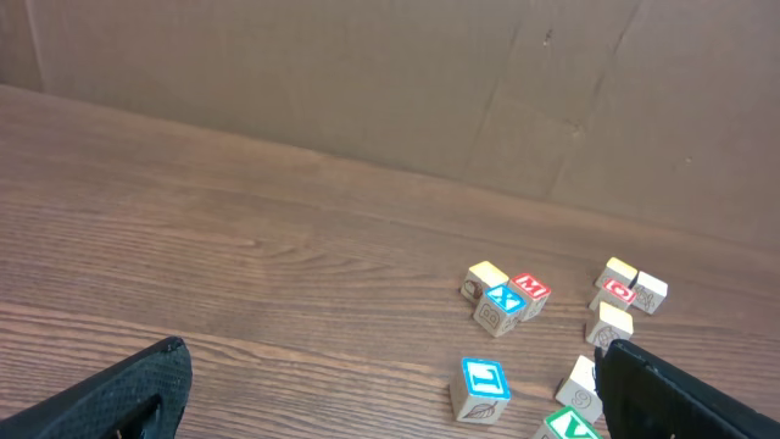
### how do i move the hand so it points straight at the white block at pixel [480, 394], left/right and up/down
5.9 centimeters right, 14.4 centimeters down

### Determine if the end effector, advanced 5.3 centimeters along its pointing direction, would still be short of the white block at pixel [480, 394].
yes

